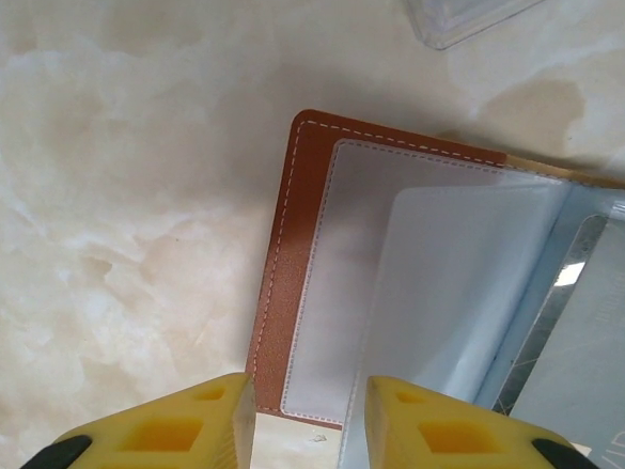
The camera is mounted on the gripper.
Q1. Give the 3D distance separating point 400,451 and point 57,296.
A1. 0.161 m

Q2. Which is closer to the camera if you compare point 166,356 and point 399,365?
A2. Point 399,365

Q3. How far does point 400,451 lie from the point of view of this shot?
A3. 0.062 m

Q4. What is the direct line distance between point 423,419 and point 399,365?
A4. 0.071 m

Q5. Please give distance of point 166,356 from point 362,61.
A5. 0.132 m

